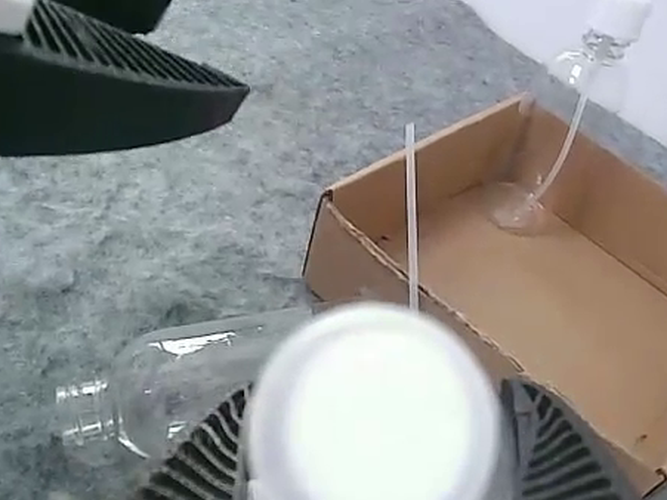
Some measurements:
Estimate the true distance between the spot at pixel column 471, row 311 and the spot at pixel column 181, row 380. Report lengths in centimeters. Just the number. 13.0
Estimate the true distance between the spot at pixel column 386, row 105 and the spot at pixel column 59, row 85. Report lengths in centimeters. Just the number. 29.9
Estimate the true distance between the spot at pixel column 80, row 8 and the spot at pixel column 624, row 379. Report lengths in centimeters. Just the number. 25.4
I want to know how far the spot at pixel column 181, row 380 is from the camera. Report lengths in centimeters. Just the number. 24.6
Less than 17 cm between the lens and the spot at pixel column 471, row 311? no
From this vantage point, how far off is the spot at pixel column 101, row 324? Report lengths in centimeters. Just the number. 25.6
